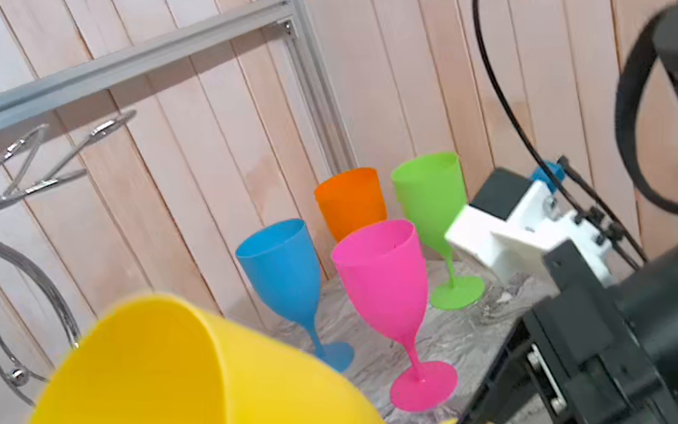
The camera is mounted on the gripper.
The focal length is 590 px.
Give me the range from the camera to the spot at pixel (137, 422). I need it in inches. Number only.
6.6

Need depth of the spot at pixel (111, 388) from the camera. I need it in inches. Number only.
6.5

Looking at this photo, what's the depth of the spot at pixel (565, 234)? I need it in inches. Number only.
10.2

